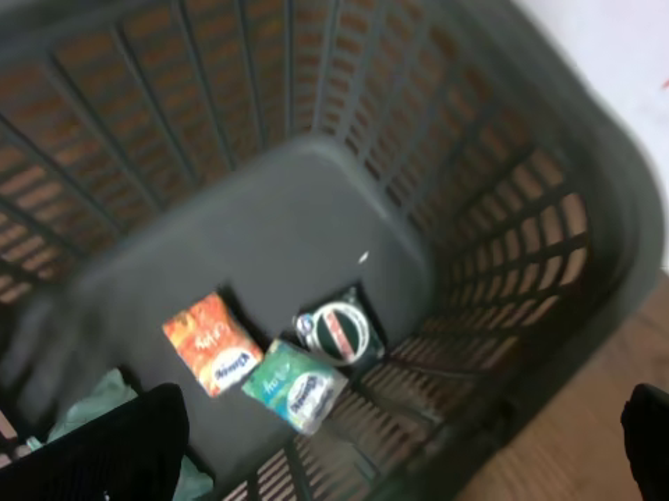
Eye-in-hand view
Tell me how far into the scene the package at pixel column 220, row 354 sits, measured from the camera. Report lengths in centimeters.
37.2
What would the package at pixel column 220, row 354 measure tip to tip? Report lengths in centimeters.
7.4
